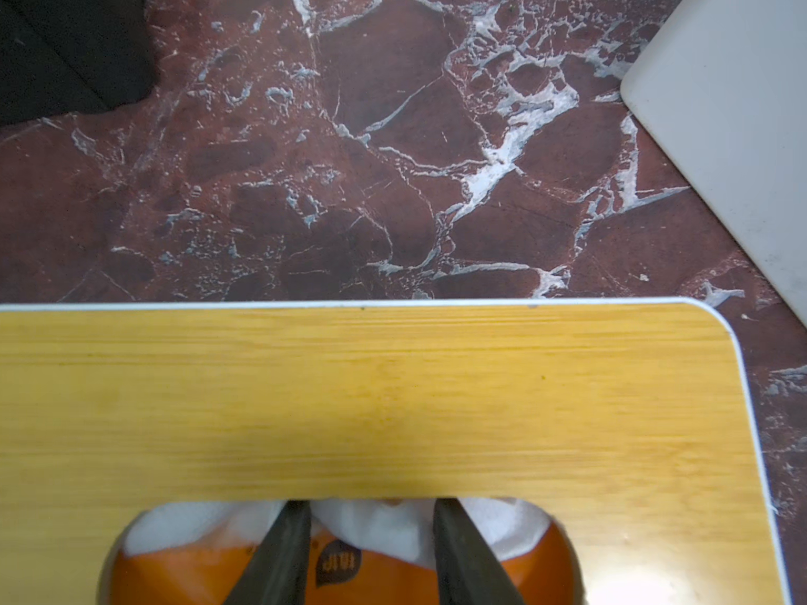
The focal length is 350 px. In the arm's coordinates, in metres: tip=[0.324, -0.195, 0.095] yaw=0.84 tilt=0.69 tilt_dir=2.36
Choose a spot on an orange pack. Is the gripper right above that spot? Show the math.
Orange pack: at (391, 592)
Where the gripper would land: (372, 511)
Offset right in the image: about 0.005 m
Offset up in the image: about -0.021 m
Image right, in the arm's axes = (cos(yaw), sin(yaw)) = (cos(0.84), sin(0.84)) = (0.667, 0.745)
Image up, in the arm's axes = (-sin(yaw), cos(yaw)) = (-0.745, 0.667)
Move = offset right * image right + offset up * image up = 0.005 * (0.667, 0.745) + (-0.021) * (-0.745, 0.667) = (0.019, -0.010) m
Goal = tip + move = (0.324, -0.195) + (0.019, -0.010) = (0.343, -0.205) m
Length of the move = sqrt(0.019^2 + (-0.010)^2) = 0.021 m
Lined up (within 0.02 m)? 0.021 >= 0.02, so no
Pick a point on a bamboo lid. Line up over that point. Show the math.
Bamboo lid: at (336, 390)
Where the gripper would land: (372, 511)
Offset right in the image: about -0.009 m
Offset up in the image: about 0.030 m
Image right, in the arm's axes = (cos(yaw), sin(yaw)) = (cos(0.84), sin(0.84)) = (0.667, 0.745)
Image up, in the arm's axes = (-sin(yaw), cos(yaw)) = (-0.745, 0.667)
Move = offset right * image right + offset up * image up = -0.009 * (0.667, 0.745) + 0.030 * (-0.745, 0.667) = (-0.028, 0.013) m
Goal = tip + move = (0.324, -0.195) + (-0.028, 0.013) = (0.296, -0.182) m
Length of the move = sqrt((-0.028)^2 + 0.013^2) = 0.031 m
Lined up before the move (within 0.02 m)? 0.031 >= 0.02, so no
